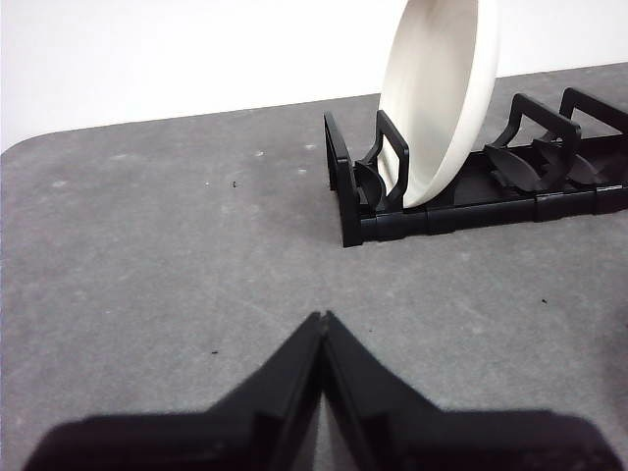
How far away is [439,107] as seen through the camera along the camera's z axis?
379 mm

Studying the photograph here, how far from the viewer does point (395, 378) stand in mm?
90

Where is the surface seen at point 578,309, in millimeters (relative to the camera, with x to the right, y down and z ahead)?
(167, 48, 291)

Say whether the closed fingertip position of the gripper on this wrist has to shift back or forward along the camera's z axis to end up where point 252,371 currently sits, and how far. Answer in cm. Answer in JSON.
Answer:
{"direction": "forward", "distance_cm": 15.0}

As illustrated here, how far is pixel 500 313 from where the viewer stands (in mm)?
294

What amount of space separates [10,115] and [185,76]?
287 mm

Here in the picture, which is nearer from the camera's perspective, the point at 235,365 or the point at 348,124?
the point at 235,365

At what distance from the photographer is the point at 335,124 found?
0.410m

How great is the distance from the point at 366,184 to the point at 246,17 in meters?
0.399

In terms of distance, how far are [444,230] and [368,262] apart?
76mm

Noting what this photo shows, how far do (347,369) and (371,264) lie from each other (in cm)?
26.1

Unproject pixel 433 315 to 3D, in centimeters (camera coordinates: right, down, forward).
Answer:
(7.5, 5.3, 29.8)

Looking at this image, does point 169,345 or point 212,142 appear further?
point 212,142

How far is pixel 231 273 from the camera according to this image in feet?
1.175

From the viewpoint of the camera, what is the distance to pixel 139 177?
1.762 feet

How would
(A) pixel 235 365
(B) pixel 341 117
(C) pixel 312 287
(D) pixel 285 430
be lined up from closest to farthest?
1. (D) pixel 285 430
2. (A) pixel 235 365
3. (C) pixel 312 287
4. (B) pixel 341 117

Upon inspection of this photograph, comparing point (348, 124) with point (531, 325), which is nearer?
point (531, 325)

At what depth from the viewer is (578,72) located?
72.9 cm

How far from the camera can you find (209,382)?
0.884ft

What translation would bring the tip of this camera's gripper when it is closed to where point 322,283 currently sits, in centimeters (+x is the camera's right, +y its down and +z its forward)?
(0.0, 0.6, 21.4)

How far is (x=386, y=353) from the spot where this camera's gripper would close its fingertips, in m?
0.163

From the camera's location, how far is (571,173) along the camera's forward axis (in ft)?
1.334

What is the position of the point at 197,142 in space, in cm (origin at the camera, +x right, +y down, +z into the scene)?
(-17.2, -13.0, 62.1)

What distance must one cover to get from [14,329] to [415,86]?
0.390m

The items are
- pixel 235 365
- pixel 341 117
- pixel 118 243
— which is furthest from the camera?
pixel 341 117

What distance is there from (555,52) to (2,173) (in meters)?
0.851

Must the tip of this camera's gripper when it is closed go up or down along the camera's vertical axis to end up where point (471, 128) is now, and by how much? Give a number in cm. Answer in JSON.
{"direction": "up", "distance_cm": 10.0}
